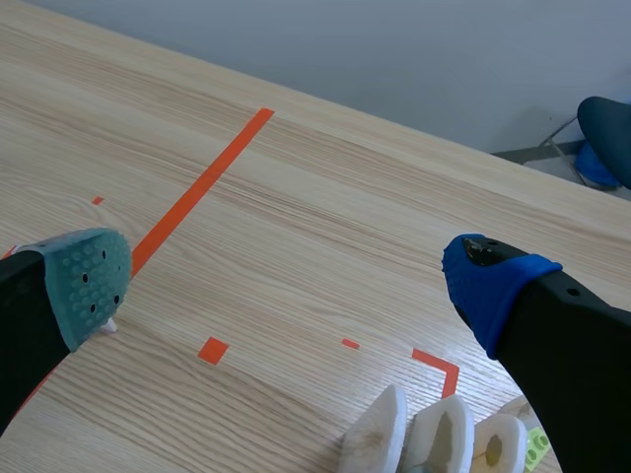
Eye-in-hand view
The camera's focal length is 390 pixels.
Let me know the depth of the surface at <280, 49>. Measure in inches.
about 38.8 inches
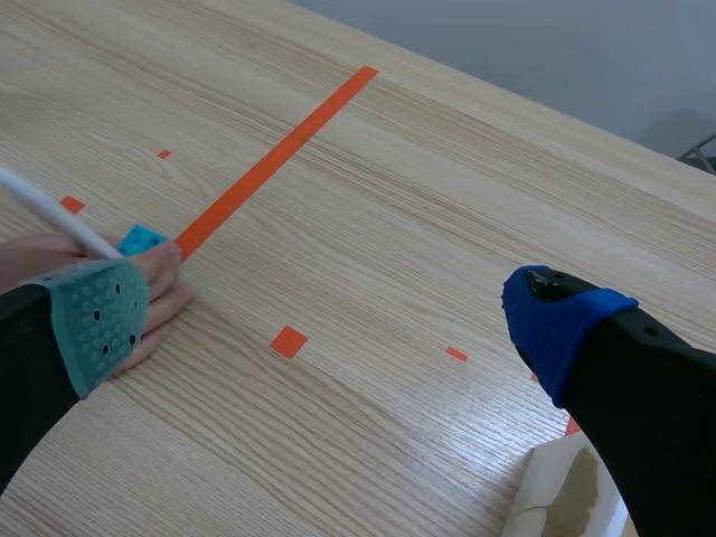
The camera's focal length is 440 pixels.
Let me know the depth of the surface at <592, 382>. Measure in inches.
about 3.4 inches
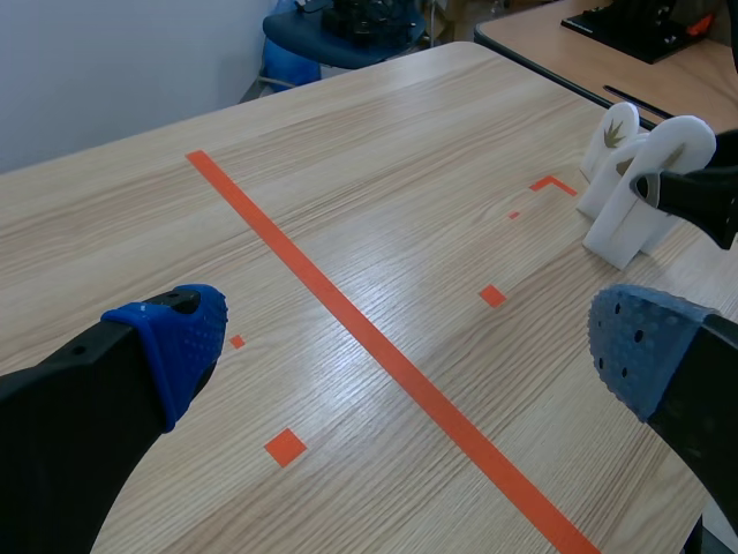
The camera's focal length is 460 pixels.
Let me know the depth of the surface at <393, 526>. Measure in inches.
about 10.9 inches
